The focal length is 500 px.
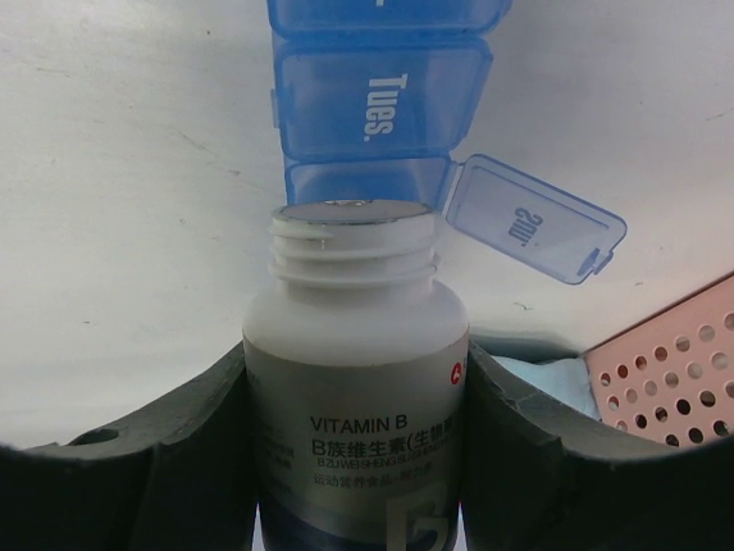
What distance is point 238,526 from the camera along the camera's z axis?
0.103m

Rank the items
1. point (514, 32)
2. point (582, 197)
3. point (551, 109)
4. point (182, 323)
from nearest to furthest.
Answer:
1. point (514, 32)
2. point (551, 109)
3. point (582, 197)
4. point (182, 323)

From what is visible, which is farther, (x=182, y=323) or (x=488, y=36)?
(x=182, y=323)

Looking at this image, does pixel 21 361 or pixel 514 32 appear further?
pixel 21 361

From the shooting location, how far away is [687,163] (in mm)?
165

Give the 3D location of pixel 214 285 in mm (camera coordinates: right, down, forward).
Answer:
(-57, 4, 188)

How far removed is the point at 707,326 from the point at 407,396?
244 millimetres

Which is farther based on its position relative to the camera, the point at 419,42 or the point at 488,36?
the point at 488,36

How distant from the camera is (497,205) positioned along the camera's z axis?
0.387ft

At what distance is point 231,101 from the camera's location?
116 mm

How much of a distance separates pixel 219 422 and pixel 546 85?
4.32 inches

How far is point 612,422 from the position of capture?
311mm

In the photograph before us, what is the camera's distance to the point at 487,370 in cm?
10.8

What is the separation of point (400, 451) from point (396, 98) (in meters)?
0.067

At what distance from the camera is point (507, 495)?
0.268 ft

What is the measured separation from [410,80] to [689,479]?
0.243 ft

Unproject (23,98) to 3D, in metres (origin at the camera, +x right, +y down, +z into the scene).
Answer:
(-0.074, -0.038, 0.106)

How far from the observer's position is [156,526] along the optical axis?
0.210 feet

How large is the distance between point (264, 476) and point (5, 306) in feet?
0.434

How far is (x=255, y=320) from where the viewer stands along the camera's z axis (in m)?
0.100

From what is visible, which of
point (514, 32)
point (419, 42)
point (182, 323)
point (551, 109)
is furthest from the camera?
point (182, 323)

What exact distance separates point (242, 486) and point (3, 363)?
0.577ft

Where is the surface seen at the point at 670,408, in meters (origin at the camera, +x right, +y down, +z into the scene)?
(0.170, 0.074, 0.277)
